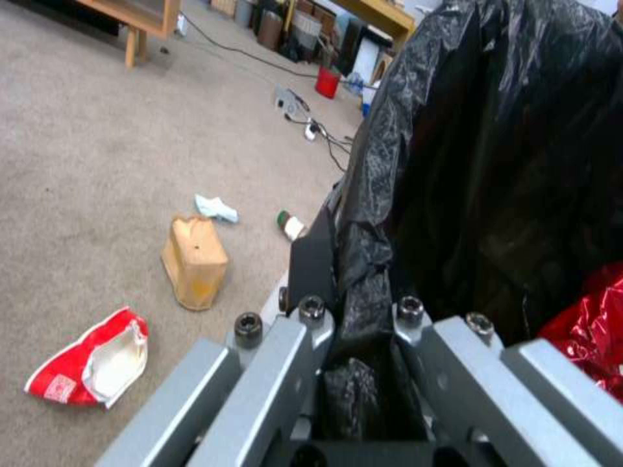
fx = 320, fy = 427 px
Tell me the distance from the camera to the brown paper bag seen at (x=195, y=261). (in millimetres) Return JSON.
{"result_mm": 640}

What distance is the crushed red-and-white cup seen at (x=91, y=360) from the camera at (millimetres)? Return JSON.
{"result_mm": 446}

Taking the point at (x=281, y=149) as the reference, how far behind it is the point at (x=257, y=39) in depth (millimetres)? Return JSON.
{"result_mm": 1921}

Camera distance of the point at (x=479, y=54) (millimetres)? Return JSON.
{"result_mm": 154}

Can you measure the crushed red-and-white cup seen at (x=91, y=360) to the brown paper bag seen at (x=195, y=261) (millimetres)? Return JSON.
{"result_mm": 229}

